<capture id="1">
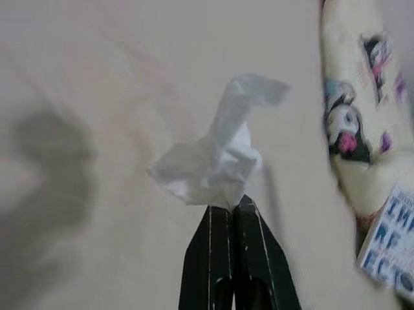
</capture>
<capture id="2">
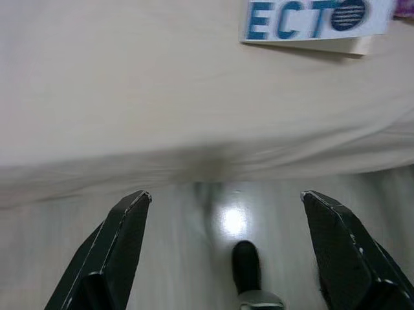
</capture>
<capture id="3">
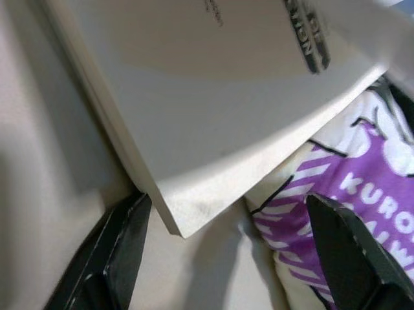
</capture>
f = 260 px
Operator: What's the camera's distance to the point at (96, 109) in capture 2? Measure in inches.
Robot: 13.1 inches.
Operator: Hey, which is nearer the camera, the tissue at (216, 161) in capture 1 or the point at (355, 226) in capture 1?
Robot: I'd say the tissue at (216, 161) in capture 1.
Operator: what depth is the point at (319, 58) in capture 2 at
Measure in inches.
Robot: About 12.5 inches.
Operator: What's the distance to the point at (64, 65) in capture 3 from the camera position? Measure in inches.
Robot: 3.4 inches from the camera.
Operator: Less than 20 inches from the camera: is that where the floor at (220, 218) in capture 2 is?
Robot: No
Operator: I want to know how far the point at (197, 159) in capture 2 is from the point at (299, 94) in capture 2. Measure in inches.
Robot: Approximately 5.9 inches.
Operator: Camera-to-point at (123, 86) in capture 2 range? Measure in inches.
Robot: 13.1 inches from the camera.
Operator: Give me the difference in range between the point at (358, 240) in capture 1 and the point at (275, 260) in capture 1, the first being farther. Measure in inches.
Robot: 16.3 inches more distance.
